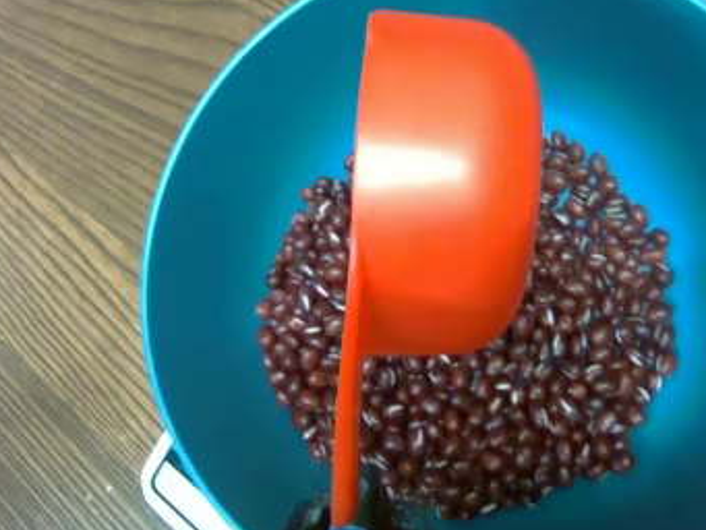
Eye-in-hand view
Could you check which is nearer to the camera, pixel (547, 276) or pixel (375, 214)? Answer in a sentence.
I'd say pixel (375, 214).

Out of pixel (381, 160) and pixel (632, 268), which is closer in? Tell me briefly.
Pixel (381, 160), it seems.

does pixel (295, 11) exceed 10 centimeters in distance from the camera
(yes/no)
yes

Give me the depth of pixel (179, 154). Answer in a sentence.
It's roughly 18.6 centimeters from the lens.

